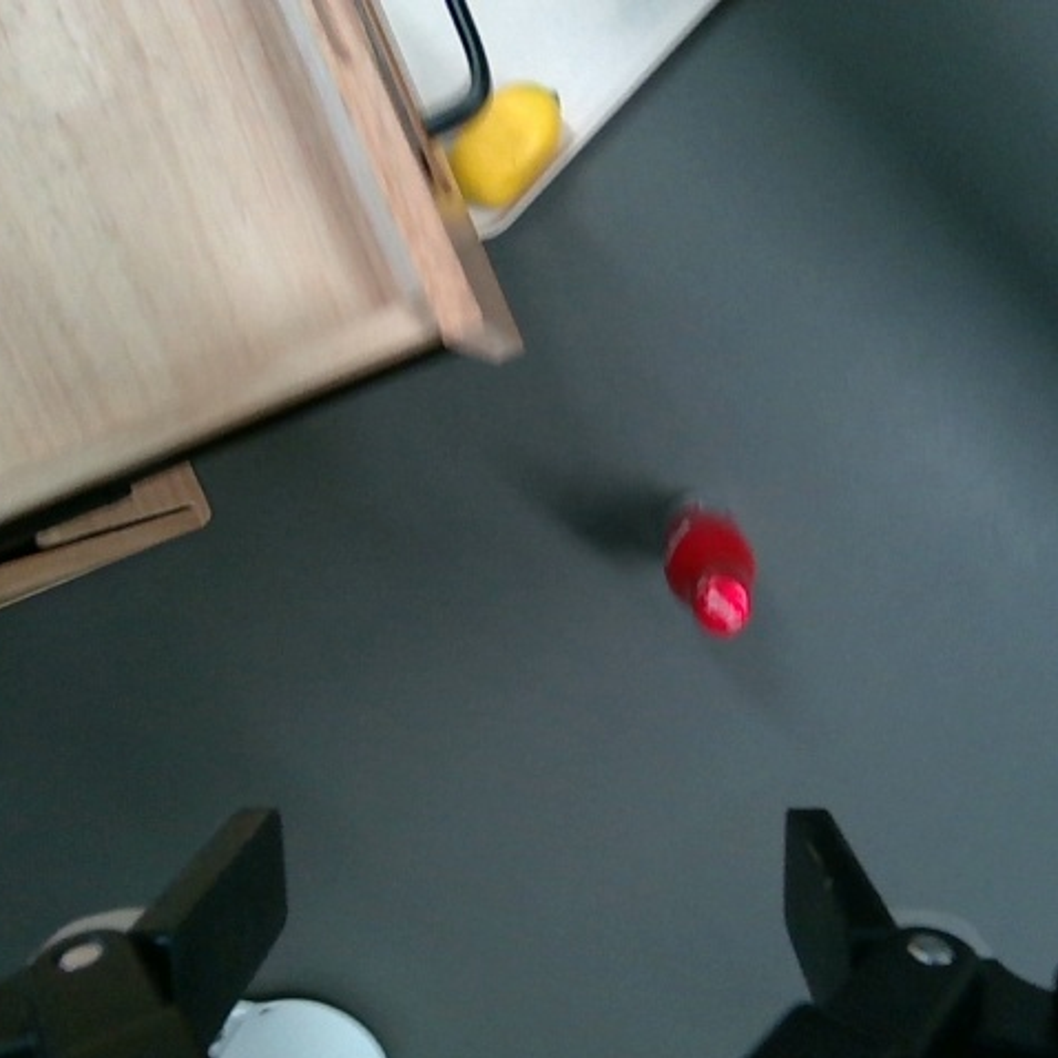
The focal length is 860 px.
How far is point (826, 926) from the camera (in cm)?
11.3
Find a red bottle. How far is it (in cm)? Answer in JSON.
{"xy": [713, 567], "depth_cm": 43.5}
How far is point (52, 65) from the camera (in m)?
0.310
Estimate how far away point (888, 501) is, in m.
0.587
